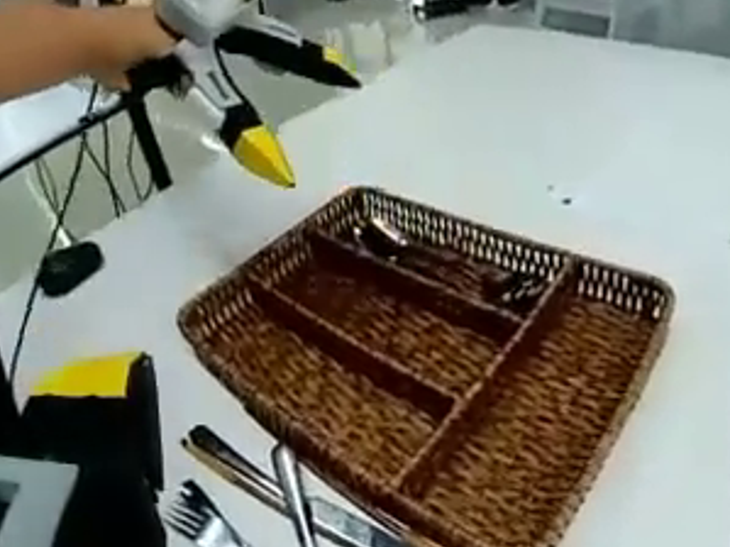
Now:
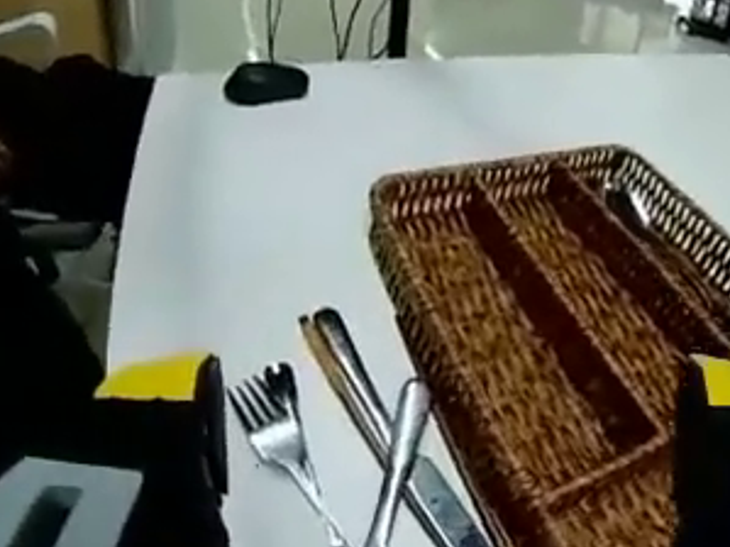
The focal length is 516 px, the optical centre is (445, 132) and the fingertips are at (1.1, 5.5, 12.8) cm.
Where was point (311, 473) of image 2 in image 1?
[247, 545]
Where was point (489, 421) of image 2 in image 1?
[329, 449]
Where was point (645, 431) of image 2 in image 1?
[447, 404]
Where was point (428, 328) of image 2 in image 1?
[261, 406]
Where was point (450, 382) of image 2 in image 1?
[294, 436]
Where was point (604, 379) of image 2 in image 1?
[406, 380]
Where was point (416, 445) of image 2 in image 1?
[302, 491]
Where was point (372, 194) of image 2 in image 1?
[180, 326]
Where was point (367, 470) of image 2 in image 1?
[280, 524]
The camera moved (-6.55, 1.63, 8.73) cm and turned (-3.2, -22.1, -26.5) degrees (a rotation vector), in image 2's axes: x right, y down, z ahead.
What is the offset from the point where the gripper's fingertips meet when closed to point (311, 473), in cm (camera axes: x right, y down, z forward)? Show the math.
Same point in image 1: (247, 545)
Lens distortion: too large to triangulate
Estimated depth ~ 22.5 cm
Right of the camera ~ -7.2 cm
Down from the camera ~ 18.2 cm
From the fingertips = (right, down, depth) - fingertips = (-7.2, 18.2, 22.5) - (1.1, 5.5, 12.8) = (-8.3, 12.7, 9.7) cm
Would closing now pinch that exact spot? no
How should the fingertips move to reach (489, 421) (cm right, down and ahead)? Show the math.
Same point in image 1: (329, 449)
Lens distortion: too large to triangulate
Estimated depth ~ 22.4 cm
Right of the camera ~ 2.2 cm
Down from the camera ~ 14.2 cm
From the fingertips = (right, down, depth) - fingertips = (2.2, 14.2, 22.4) - (1.1, 5.5, 12.8) = (1.1, 8.7, 9.6) cm
Would closing now pinch that exact spot? no
